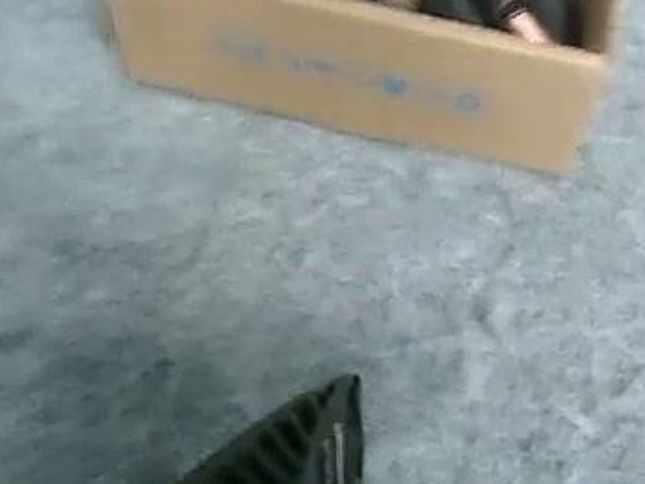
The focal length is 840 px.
From the surface at (610, 166) to the surface at (593, 64) it is 5 cm.
From the surface at (287, 317) to the box at (354, 75) it is 8 cm.
From the surface at (621, 280) to the surface at (69, 10) it is 21 cm.
From the surface at (162, 121) to the surface at (359, 213) it is 7 cm.
By my estimate, the box at (354, 75) is 26 cm from the camera.
The surface at (162, 121) sits 28 cm from the camera.
Measured from the camera, the closer of the surface at (621, 280) and the surface at (69, 10) is the surface at (621, 280).
Of the surface at (593, 64) and the surface at (610, 166), the shallower in depth is the surface at (593, 64).
